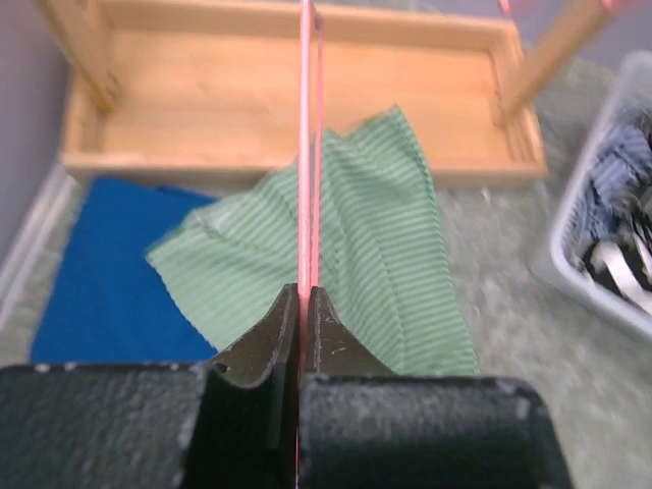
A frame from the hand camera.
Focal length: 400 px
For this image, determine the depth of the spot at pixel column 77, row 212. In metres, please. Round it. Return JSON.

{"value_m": 0.42}

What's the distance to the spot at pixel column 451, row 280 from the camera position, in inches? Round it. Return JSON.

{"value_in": 19}

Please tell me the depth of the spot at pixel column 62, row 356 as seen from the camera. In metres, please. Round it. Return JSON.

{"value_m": 0.39}

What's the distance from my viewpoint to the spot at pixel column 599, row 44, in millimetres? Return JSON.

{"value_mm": 611}

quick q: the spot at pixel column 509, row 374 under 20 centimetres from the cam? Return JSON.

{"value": false}

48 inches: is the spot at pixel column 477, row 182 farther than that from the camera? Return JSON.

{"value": false}

